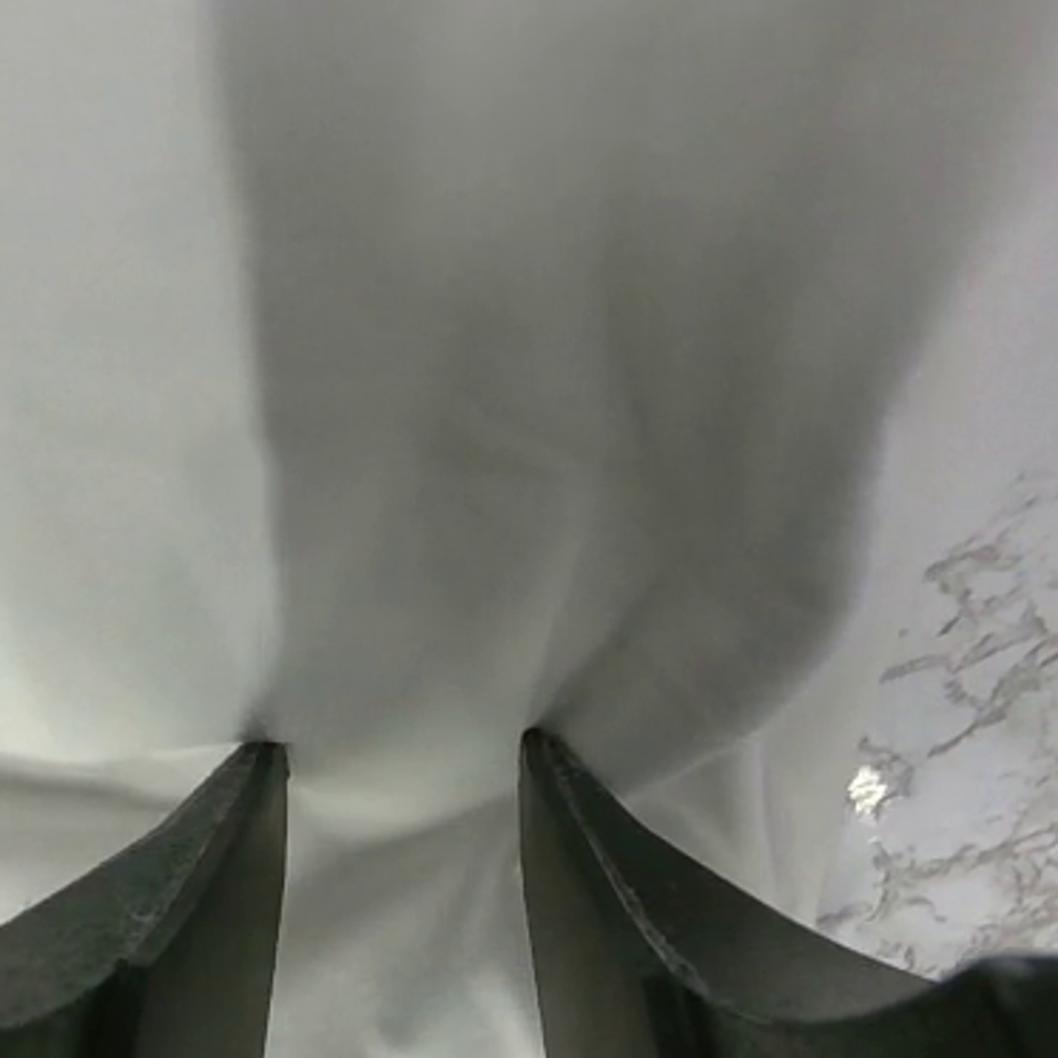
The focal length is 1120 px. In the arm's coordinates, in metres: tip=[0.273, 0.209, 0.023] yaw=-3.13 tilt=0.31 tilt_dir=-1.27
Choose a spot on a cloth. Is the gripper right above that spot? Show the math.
Cloth: pixel (89, 351)
Going straight down, the gripper lands at: (406, 731)
Gap right in the image: about -0.036 m
Gap up in the image: about 0.054 m
Image right, in the arm's axes = (cos(yaw), sin(yaw)) = (cos(-3.13), sin(-3.13)) = (-1.000, -0.012)
Image up, in the arm's axes = (-sin(yaw), cos(yaw)) = (0.012, -1.000)
Move = gap right * image right + gap up * image up = -0.036 * (-1.000, -0.012) + 0.054 * (0.012, -1.000) = (0.037, -0.054) m
New position = tip + move = (0.273, 0.209) + (0.037, -0.054) = (0.310, 0.155) m
Length of the move = sqrt(0.037^2 + (-0.054)^2) = 0.065 m
Lined up (within 0.02 m)? 0.065 >= 0.02, so no
